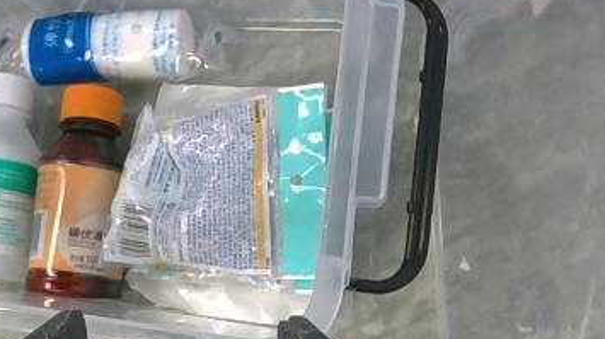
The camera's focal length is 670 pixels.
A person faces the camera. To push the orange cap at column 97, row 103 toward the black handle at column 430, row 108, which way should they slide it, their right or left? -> left
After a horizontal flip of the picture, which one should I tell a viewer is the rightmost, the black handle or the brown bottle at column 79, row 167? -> the brown bottle
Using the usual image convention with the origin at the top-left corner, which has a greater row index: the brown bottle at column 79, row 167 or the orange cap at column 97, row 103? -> the brown bottle
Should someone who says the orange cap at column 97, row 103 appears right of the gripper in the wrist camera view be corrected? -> yes
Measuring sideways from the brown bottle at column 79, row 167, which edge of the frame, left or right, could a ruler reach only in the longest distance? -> right
